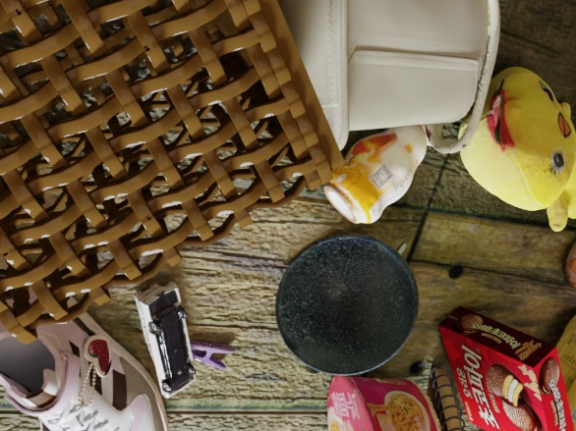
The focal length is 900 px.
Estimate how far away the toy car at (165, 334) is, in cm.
83.1
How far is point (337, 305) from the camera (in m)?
0.839
